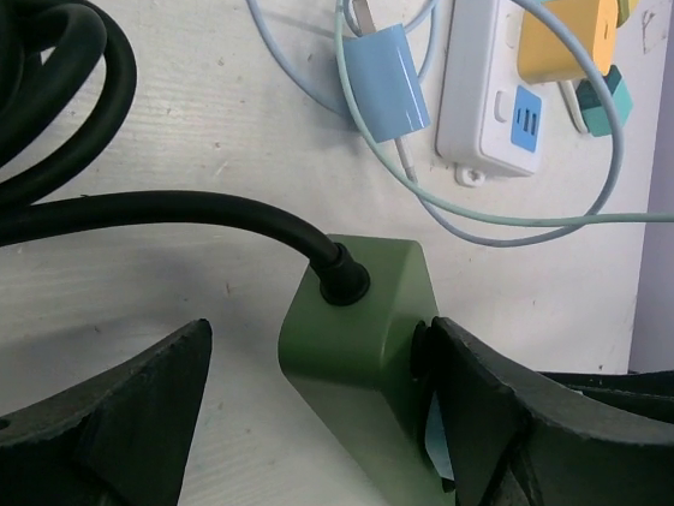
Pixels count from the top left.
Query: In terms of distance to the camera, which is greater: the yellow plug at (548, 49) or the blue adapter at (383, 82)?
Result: the yellow plug
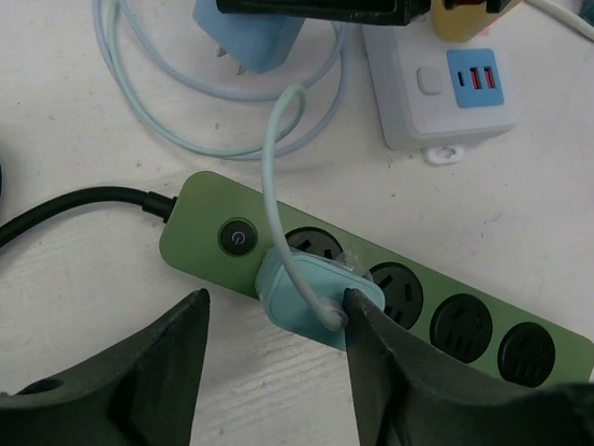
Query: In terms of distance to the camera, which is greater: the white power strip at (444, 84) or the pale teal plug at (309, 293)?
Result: the white power strip
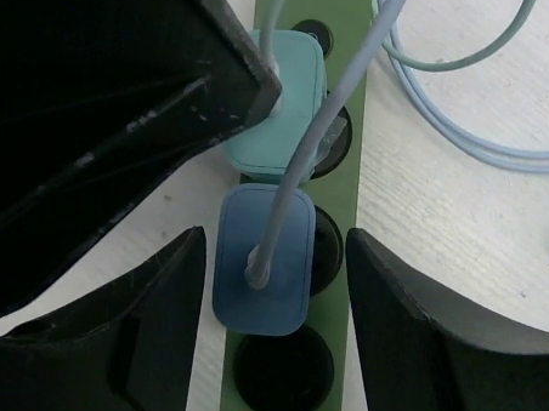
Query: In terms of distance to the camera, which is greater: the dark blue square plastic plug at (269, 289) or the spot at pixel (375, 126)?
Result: the spot at pixel (375, 126)
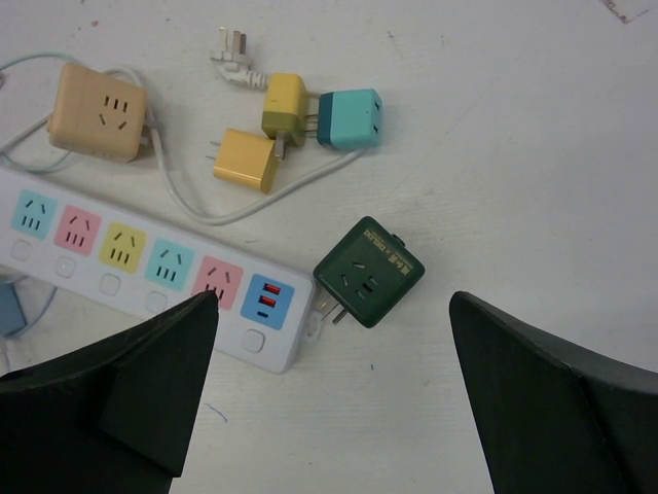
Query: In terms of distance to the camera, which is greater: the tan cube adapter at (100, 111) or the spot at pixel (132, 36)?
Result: the spot at pixel (132, 36)
